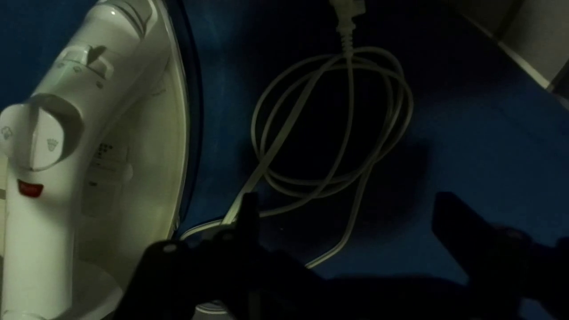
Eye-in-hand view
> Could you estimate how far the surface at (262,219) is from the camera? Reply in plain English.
The distance from the camera to the surface at (262,219) is 31.1 centimeters.
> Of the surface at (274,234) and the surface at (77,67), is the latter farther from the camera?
No
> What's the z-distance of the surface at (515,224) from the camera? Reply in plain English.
Relative to the camera, the surface at (515,224) sits at a depth of 33.3 centimeters.
